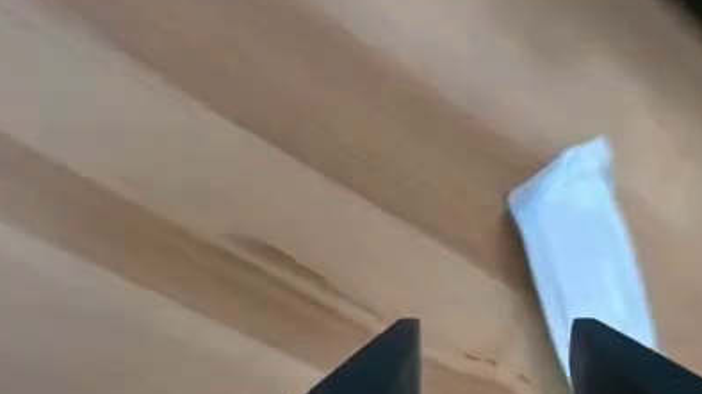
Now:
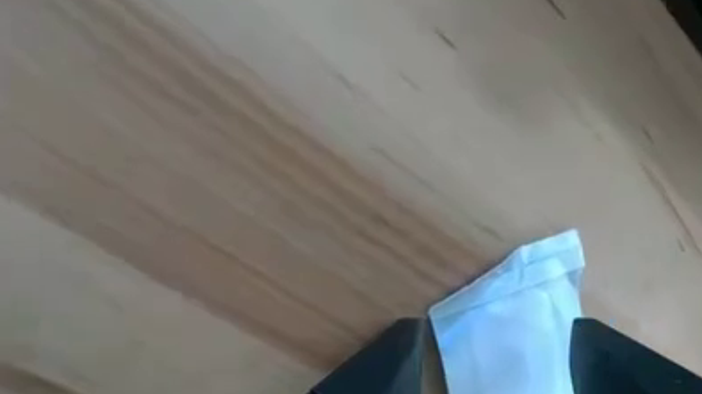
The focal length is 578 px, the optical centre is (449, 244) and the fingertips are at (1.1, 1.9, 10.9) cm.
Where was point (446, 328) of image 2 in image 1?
[520, 209]
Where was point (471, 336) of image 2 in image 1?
[538, 215]
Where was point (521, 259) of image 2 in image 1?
[567, 160]
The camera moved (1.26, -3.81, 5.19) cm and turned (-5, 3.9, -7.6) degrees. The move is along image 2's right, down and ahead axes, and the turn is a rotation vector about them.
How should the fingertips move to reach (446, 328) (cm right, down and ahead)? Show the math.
Match in image 1: (520, 209)
Lens distortion: small
Without the rotation = (520, 209) rotated by (5, -3.9, 7.6) degrees = (488, 166)
Shift in y = 166 - 328 = -162 px
Pixels from centre = 166 - 244 = -78 px
Depth = (focal length * move down - pixels from centre * move ahead) / shift = (578 * (-3.81) - (-78) * 5.19) / (-162) = (-2202.18 - (-404.82)) / (-162) = -1797.36 / (-162) = 11.1 cm
Right of the camera = (x - centre x) * depth / focal length = (446 - 449) * 11.1 / 578 = -0.1 cm
Down from the camera = (y - centre y) * depth / focal length = (328 - 244) * 11.1 / 578 = 1.6 cm
Offset = (right, down, depth) - fingertips = (-0.1, 1.6, 11.1) - (1.1, 1.9, 10.9) = (-1.2, -0.3, 0.2) cm
Between the fingers? yes
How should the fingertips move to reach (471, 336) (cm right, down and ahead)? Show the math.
Match in image 1: (538, 215)
Lens distortion: small
Without the rotation = (538, 215) rotated by (5, -3.9, 7.6) degrees = (505, 174)
Shift in y = 174 - 336 = -162 px
Pixels from centre = 174 - 244 = -70 px
Depth = (focal length * move down - pixels from centre * move ahead) / shift = (578 * (-3.81) - (-70) * 5.19) / (-162) = (-2202.18 - (-363.3)) / (-162) = -1838.88 / (-162) = 11.4 cm
Right of the camera = (x - centre x) * depth / focal length = (471 - 449) * 11.4 / 578 = 0.4 cm
Down from the camera = (y - centre y) * depth / focal length = (336 - 244) * 11.4 / 578 = 1.8 cm
Offset = (right, down, depth) - fingertips = (0.4, 1.8, 11.4) - (1.1, 1.9, 10.9) = (-0.7, -0.1, 0.5) cm
Between the fingers? yes
